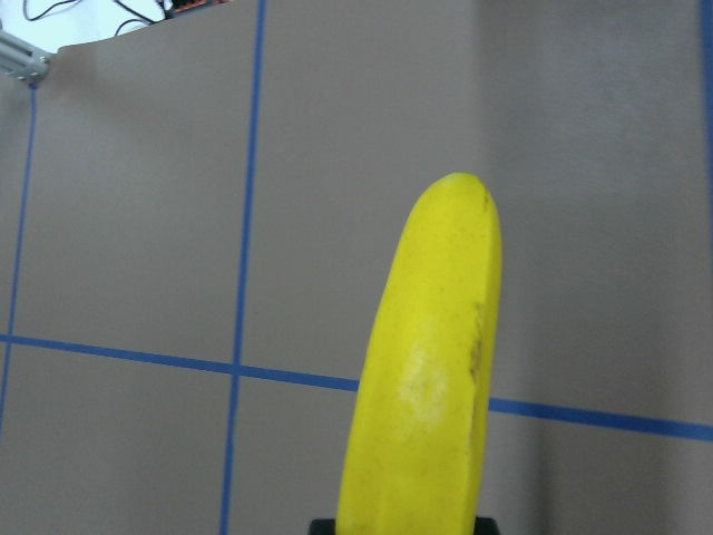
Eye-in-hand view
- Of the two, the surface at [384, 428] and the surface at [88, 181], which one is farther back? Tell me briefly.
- The surface at [88, 181], by depth.
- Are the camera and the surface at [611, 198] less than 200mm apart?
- No.
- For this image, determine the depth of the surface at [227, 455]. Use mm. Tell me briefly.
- Roughly 508mm from the viewpoint.
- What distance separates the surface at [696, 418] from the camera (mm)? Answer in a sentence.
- Its depth is about 337mm.
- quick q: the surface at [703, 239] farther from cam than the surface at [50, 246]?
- No.
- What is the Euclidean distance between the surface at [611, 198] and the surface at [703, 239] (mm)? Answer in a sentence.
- It's about 65mm.
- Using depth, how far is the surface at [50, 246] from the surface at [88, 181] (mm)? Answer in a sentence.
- I'd say 106mm.
